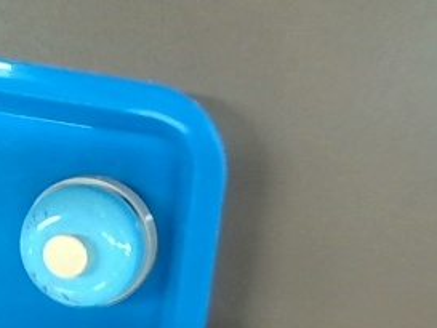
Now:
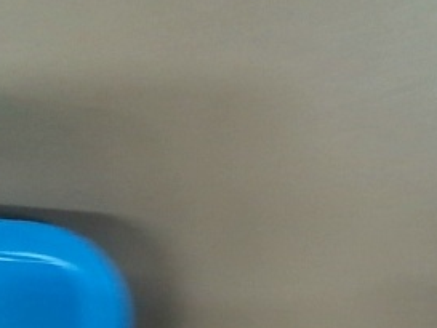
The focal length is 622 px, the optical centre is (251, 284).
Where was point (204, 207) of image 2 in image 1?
[305, 96]
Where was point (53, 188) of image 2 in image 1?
[173, 69]
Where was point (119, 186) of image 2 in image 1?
[232, 71]
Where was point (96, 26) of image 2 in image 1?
out of view
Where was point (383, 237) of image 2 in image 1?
out of view
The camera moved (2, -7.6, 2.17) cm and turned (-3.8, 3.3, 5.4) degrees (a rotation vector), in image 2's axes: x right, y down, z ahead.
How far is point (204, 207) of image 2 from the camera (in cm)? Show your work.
In image 1: (305, 96)
Lens distortion: small
Corrected for the turn = (305, 96) rotated by (3.8, -3.3, -5.4) degrees = (250, 48)
Parallax in y = 48 - 207 = -159 px
Pixels from centre = 48 - 284 = -236 px
Depth = (focal length * move down - pixels from centre * move ahead) / parallax = (622 * (-7.6) - (-236) * 2.17) / (-159) = (-4727.2 - (-512.12)) / (-159) = -4215.08 / (-159) = 26.5 cm
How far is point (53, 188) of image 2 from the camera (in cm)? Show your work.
In image 1: (173, 69)
Lens distortion: small
Corrected for the turn = (173, 69) rotated by (3.8, -3.3, -5.4) degrees = (111, 30)
Parallax in y = 30 - 188 = -158 px
Pixels from centre = 30 - 284 = -254 px
Depth = (focal length * move down - pixels from centre * move ahead) / parallax = (622 * (-7.6) - (-254) * 2.17) / (-158) = (-4727.2 - (-551.18)) / (-158) = -4176.02 / (-158) = 26.4 cm
